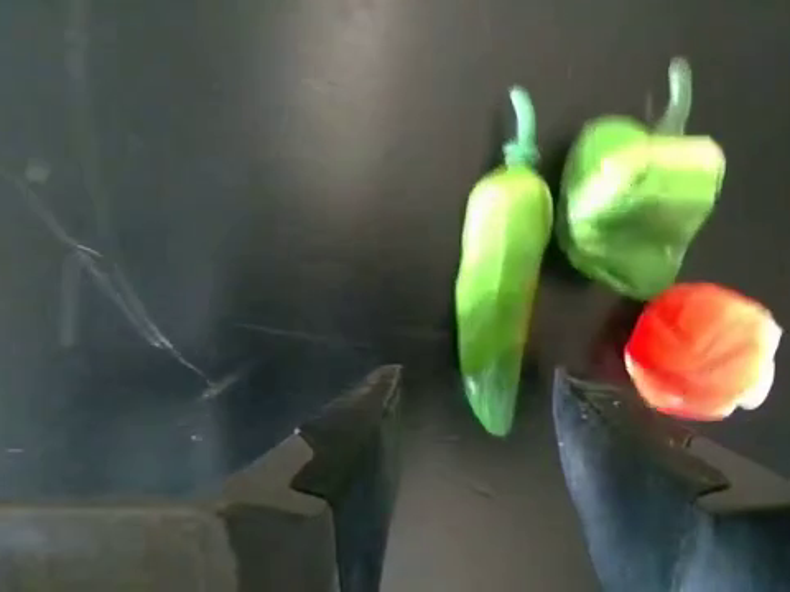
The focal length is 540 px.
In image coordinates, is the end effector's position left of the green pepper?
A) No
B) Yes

B

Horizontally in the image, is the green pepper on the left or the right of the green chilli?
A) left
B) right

B

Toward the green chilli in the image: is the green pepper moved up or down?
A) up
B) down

B

